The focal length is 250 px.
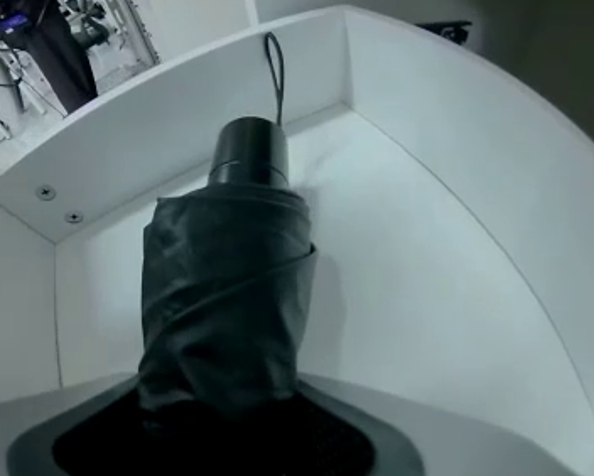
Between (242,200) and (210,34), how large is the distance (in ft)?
2.492

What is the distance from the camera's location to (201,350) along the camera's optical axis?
6.5 centimetres

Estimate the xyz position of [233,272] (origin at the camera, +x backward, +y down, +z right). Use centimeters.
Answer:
(-7.5, 1.1, -1.9)

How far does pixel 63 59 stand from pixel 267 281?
1.404 metres

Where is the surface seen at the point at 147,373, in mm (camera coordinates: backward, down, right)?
(-64, 44, -45)

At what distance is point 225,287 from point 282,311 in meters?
0.020

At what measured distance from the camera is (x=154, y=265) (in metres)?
0.077

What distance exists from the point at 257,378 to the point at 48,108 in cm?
288.0

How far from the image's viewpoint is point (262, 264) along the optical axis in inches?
3.13

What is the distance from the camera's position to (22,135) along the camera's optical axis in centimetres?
129.7

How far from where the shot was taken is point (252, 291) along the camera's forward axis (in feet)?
0.246

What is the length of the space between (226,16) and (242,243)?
78.3cm

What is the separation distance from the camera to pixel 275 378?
2.89 inches

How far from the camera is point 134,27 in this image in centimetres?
125.8

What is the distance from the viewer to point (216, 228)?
0.258 ft

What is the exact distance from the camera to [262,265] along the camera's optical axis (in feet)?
0.260

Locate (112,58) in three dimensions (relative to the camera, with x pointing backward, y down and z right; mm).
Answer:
(-1705, -1782, -1615)
